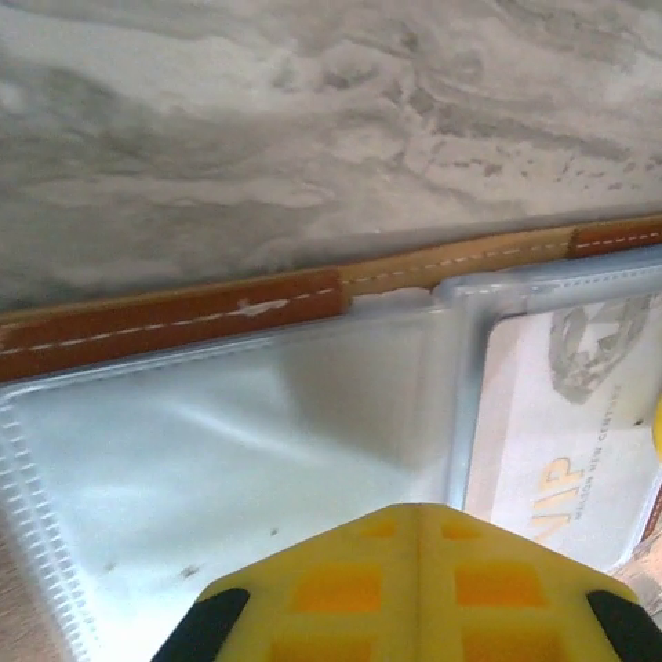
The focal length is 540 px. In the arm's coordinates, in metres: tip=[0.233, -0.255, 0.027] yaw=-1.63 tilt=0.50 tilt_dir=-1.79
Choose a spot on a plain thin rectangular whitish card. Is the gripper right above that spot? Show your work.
Plain thin rectangular whitish card: at (566, 475)
Spot straight below the gripper: (391, 496)
Gap right in the image ~ 0.042 m
Gap up in the image ~ -0.013 m, ignoring height (the point only appears above the landing spot because of the viewpoint)
Image right, in the arm's axes = (cos(yaw), sin(yaw)) = (cos(-1.63), sin(-1.63)) = (-0.059, -0.998)
Image up, in the arm's axes = (-sin(yaw), cos(yaw)) = (0.998, -0.059)
Move = gap right * image right + gap up * image up = 0.042 * (-0.059, -0.998) + (-0.013) * (0.998, -0.059) = (-0.015, -0.041) m
New position = tip + move = (0.233, -0.255) + (-0.015, -0.041) = (0.218, -0.296) m
Distance to move = sqrt((-0.015)**2 + (-0.041)**2) = 0.044 m
Lined up (within 0.02 m)? 0.044 >= 0.02, so no
